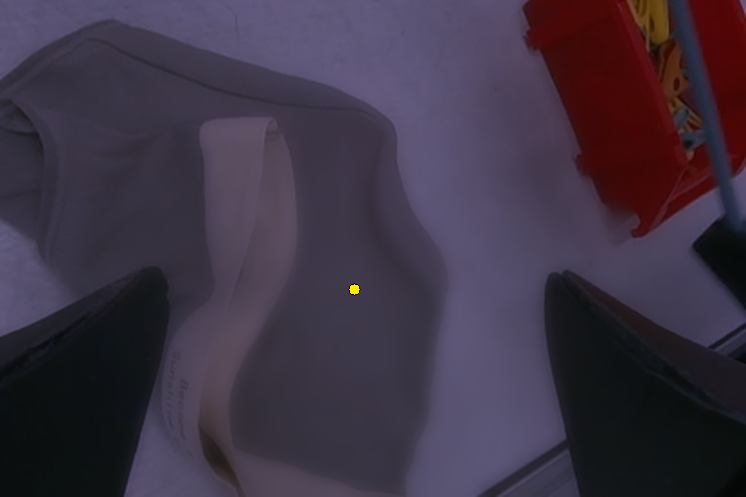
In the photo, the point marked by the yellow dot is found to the left of the gripper.
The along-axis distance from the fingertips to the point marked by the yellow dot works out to 12.0 cm.
